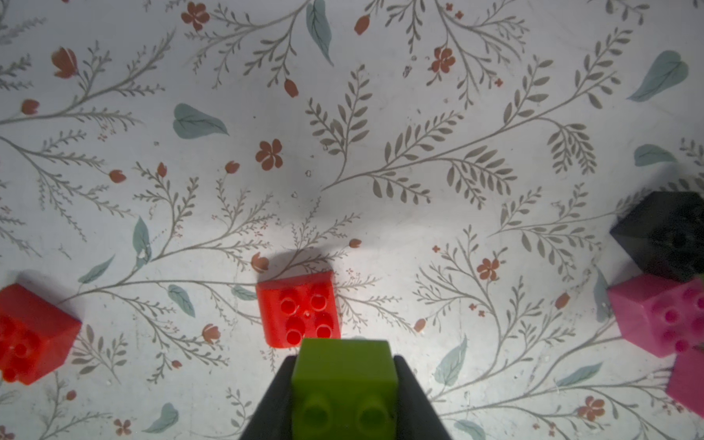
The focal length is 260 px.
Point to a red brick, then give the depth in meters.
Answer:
[297,309], 0.141 meters

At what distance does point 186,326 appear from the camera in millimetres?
162

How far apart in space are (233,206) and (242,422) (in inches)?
5.20

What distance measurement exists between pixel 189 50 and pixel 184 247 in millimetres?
107

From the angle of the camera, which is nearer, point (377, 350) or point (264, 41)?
point (377, 350)

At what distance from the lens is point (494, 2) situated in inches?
5.72

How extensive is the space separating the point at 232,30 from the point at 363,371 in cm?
17.1

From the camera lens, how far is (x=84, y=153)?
5.92 inches

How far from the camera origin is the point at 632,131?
0.153m

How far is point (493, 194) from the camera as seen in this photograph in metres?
0.156

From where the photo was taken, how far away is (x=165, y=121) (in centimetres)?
14.9

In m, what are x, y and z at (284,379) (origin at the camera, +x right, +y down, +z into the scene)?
(-0.021, 0.045, 0.079)

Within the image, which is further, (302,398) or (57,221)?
(57,221)

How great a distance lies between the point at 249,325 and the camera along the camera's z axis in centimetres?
16.3

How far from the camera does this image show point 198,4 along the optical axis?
0.143 metres

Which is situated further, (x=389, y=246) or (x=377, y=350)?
(x=389, y=246)

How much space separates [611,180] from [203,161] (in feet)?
0.771

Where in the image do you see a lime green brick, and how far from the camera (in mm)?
(344, 393), 74 mm

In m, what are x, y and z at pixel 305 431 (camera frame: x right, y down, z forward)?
(-0.013, 0.055, 0.073)
